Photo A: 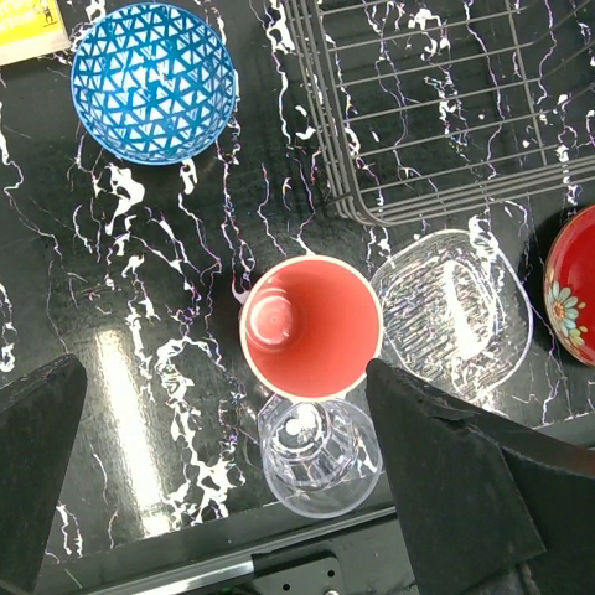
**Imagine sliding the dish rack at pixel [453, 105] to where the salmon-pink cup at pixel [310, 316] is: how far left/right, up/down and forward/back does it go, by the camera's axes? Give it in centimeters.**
13.4 cm to the left, 18.8 cm down and 3.4 cm back

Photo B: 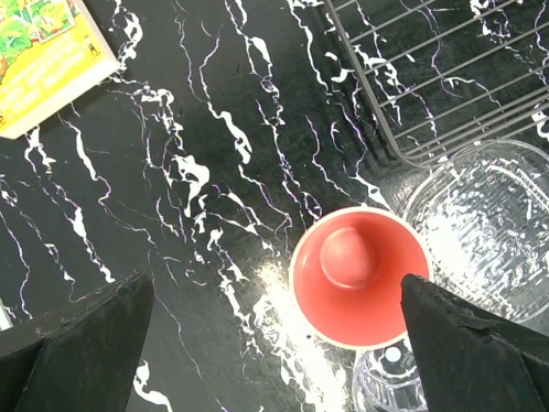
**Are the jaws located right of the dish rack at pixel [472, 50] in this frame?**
nope

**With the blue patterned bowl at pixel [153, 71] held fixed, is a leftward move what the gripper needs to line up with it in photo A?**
yep

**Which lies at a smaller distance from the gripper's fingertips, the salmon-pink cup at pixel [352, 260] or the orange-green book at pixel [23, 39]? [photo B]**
the salmon-pink cup

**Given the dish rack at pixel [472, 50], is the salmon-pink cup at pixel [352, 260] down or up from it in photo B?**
down

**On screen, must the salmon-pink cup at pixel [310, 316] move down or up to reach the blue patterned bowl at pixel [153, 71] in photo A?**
up

